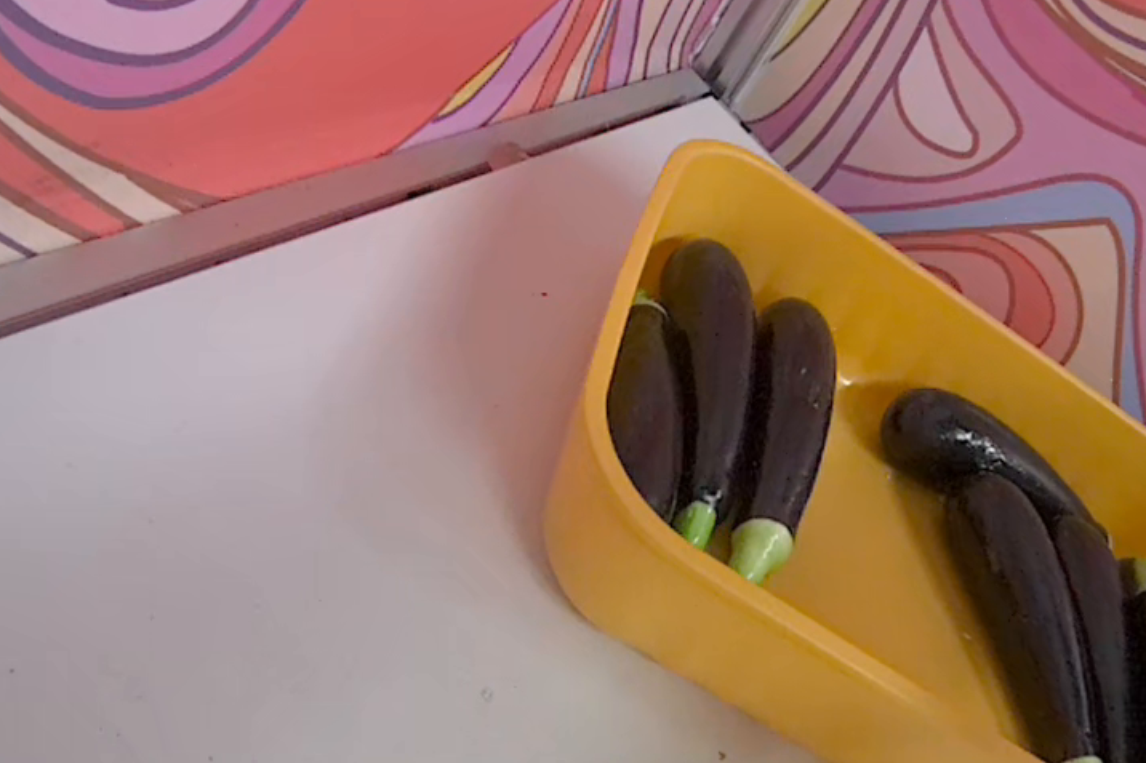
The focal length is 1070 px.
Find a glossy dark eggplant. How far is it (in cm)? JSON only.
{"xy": [943, 440], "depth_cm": 52.2}
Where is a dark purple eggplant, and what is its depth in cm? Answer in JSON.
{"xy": [794, 335], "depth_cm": 49.2}
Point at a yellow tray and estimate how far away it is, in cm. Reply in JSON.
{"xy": [847, 655], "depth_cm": 35.6}
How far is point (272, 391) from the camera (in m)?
0.374
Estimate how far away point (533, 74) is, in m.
0.569
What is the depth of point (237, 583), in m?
0.327
